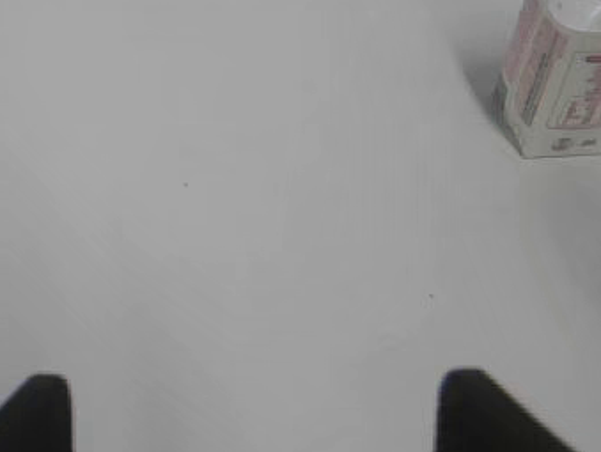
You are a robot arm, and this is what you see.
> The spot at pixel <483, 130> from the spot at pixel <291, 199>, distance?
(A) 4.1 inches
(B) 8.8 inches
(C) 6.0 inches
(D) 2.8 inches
A
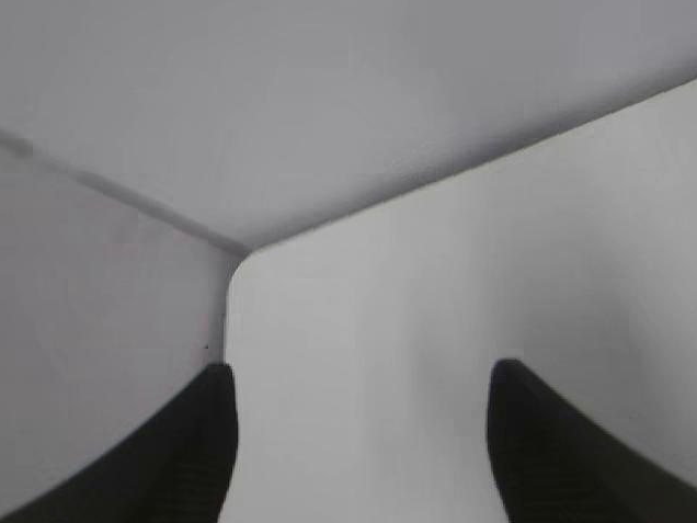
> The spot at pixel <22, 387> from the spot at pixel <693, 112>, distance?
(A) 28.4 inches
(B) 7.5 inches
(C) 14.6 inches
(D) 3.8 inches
C
